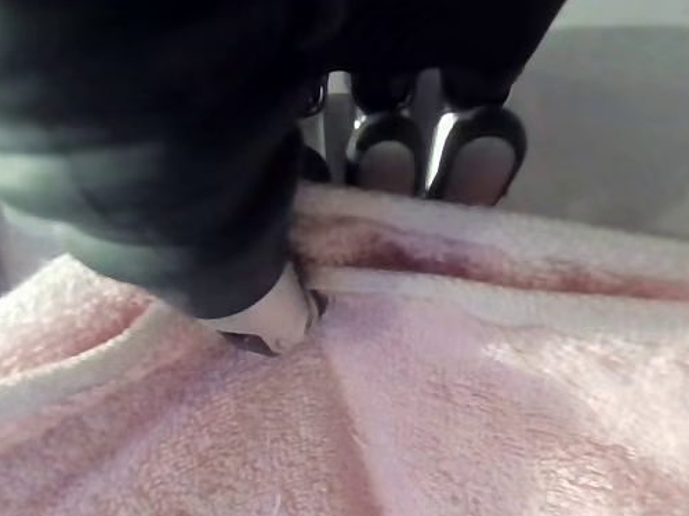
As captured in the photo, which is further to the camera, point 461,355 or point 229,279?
point 461,355

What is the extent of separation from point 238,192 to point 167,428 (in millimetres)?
60

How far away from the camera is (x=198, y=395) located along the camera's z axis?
0.09 meters

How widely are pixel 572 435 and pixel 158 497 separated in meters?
0.09

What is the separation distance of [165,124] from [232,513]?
7.9 centimetres

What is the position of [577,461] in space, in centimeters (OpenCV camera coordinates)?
(4.7, 4.1, 8.4)

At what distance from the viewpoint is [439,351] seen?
0.09 metres

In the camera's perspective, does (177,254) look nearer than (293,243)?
Yes

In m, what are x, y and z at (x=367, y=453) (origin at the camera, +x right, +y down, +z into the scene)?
(0.005, 0.045, 0.092)

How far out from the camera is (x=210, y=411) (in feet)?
0.30

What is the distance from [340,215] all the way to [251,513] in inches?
2.66

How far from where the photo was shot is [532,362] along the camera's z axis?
8.9 cm

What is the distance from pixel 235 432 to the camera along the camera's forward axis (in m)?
0.09

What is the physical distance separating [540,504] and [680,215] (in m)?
0.07

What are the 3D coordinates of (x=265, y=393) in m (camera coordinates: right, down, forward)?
(-0.018, 0.032, 0.094)

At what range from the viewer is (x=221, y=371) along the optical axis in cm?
9.3

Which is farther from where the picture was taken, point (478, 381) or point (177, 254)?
point (478, 381)

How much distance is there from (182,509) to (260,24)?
9.0 cm

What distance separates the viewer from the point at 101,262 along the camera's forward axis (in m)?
0.06

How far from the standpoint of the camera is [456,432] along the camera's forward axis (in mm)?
88

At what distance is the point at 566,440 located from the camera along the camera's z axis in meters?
0.09
